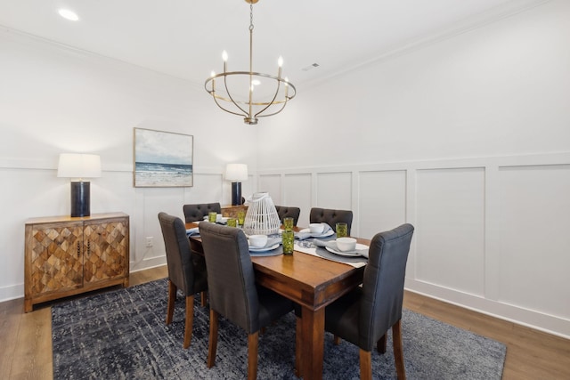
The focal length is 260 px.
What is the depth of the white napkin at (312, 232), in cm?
213.8
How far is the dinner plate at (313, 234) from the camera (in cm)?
218.8
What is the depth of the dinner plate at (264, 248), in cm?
172.5
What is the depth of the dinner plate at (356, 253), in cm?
165.9
